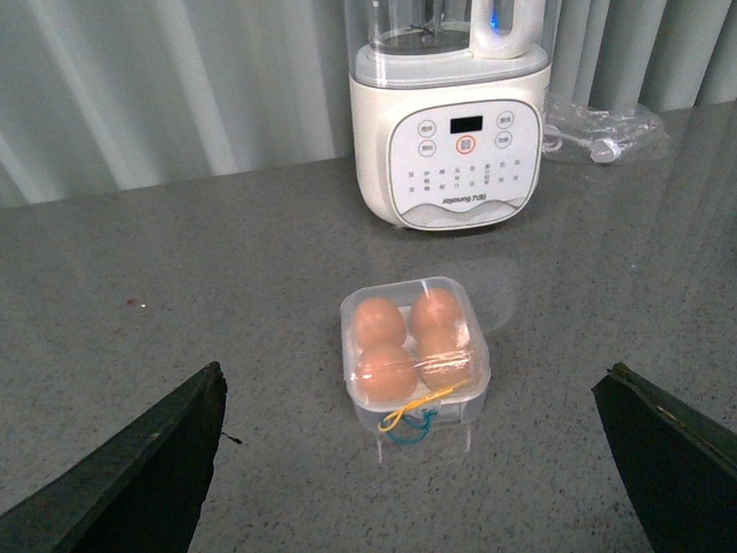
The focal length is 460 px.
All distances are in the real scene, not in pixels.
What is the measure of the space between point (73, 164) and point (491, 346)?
0.653 meters

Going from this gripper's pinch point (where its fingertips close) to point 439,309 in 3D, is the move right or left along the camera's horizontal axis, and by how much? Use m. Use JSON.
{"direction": "right", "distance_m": 0.042}

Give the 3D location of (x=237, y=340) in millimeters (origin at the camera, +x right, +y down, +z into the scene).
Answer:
(-118, 52, 417)

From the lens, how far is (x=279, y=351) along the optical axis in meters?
0.399

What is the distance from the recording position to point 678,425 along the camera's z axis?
7.7cm

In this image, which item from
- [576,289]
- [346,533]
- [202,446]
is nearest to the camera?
[202,446]

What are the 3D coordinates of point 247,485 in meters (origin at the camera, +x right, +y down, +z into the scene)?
(-0.080, 0.134, 0.304)

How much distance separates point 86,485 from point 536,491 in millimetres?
281

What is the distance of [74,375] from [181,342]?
9.3cm

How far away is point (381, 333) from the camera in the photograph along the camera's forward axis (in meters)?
0.323

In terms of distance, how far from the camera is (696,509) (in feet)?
0.243

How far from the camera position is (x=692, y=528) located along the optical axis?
2.95 inches

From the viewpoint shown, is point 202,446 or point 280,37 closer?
point 202,446

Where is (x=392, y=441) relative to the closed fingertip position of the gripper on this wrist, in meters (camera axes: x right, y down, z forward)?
(0.008, 0.089, 0.218)

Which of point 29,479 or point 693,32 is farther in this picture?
point 693,32

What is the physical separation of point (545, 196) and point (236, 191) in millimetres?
422

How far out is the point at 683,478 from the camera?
76 millimetres

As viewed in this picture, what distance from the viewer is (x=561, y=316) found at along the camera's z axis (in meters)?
0.404

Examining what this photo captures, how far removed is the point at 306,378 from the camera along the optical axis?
1.221ft

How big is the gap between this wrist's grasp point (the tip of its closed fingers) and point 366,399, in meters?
0.213

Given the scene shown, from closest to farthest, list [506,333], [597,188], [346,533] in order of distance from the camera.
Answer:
1. [346,533]
2. [506,333]
3. [597,188]

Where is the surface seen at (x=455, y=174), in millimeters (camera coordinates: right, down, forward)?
(86, -107, 452)

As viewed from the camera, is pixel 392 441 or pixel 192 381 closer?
pixel 192 381

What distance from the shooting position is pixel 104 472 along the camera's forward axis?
0.219 feet

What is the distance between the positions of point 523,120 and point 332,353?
0.910 feet

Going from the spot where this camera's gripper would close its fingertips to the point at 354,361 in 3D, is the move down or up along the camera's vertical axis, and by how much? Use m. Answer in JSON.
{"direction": "down", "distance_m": 0.031}

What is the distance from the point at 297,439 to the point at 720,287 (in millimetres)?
395
